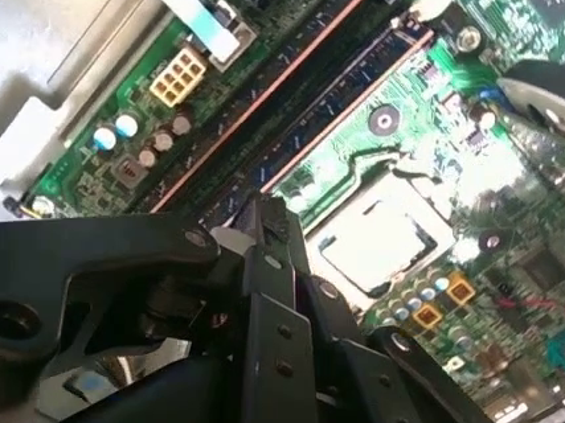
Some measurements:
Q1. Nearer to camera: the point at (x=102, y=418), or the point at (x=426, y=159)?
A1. The point at (x=102, y=418).

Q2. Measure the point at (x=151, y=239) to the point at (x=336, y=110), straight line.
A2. 89 millimeters.

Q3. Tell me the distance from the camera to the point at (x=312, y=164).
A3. 209 millimeters.

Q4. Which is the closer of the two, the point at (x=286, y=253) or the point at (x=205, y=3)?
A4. The point at (x=286, y=253).

